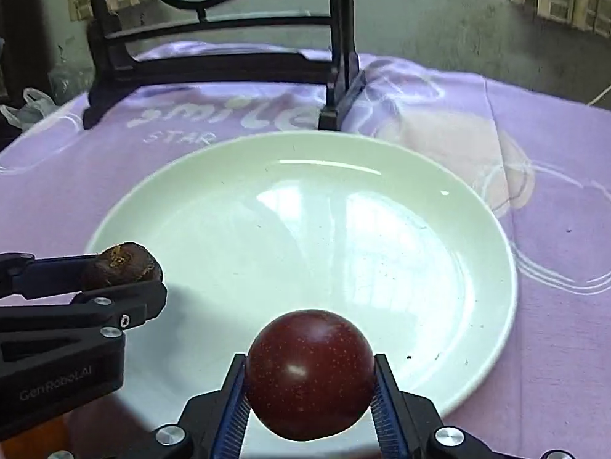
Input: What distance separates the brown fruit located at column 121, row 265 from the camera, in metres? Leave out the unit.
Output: 0.164
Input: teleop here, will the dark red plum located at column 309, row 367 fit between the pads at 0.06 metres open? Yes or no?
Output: Yes.
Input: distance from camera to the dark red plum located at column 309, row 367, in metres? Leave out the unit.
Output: 0.097
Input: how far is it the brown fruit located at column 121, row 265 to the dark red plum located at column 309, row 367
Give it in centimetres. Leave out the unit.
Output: 11.6
